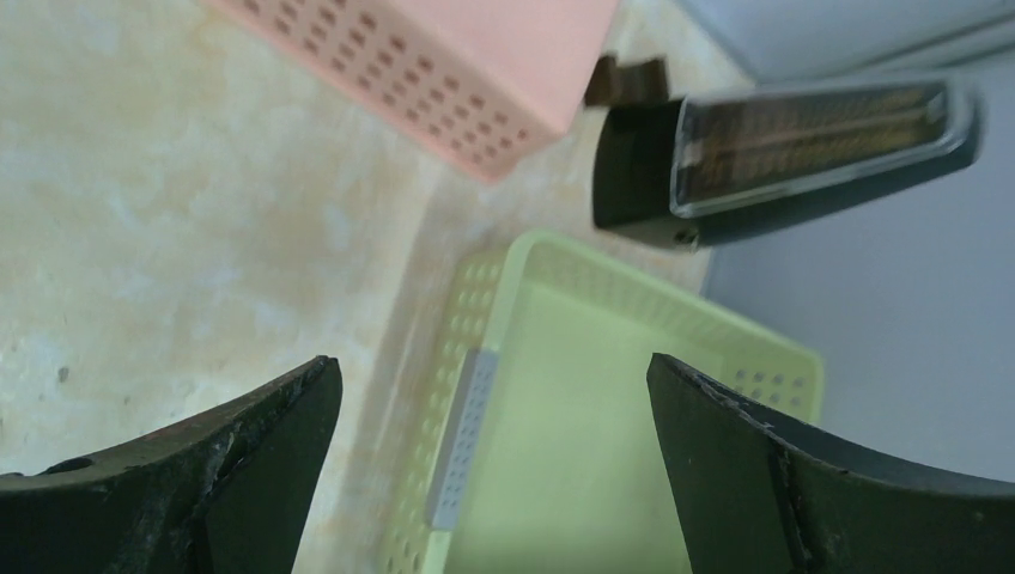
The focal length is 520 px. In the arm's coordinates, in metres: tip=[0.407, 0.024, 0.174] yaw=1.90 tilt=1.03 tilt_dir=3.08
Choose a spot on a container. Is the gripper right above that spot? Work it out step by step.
Container: pixel (534, 487)
Spot straight below the gripper: (341, 339)
Error right in the image ≈ 0.133 m
Error up in the image ≈ -0.103 m
Image right, in the arm's axes = (cos(yaw), sin(yaw)) = (cos(1.90), sin(1.90)) = (-0.323, 0.946)
Image up, in the arm's axes = (-sin(yaw), cos(yaw)) = (-0.946, -0.323)
Move = error right × image right + error up × image up = 0.133 × (-0.323, 0.946) + (-0.103) × (-0.946, -0.323) = (0.054, 0.159) m
Target = tip + move = (0.407, 0.024) + (0.054, 0.159) = (0.461, 0.183) m
Distance to move = √(0.054² + 0.159²) = 0.168 m
Lined up (within 0.02 m)? 0.168 ≥ 0.02, so no
